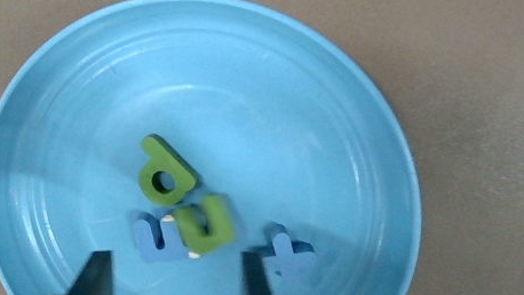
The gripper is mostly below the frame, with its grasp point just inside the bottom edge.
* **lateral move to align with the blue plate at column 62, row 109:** Left 5.6 centimeters.
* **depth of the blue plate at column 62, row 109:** 21.0 centimeters.
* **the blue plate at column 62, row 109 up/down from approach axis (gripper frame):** Up 6.5 centimeters.
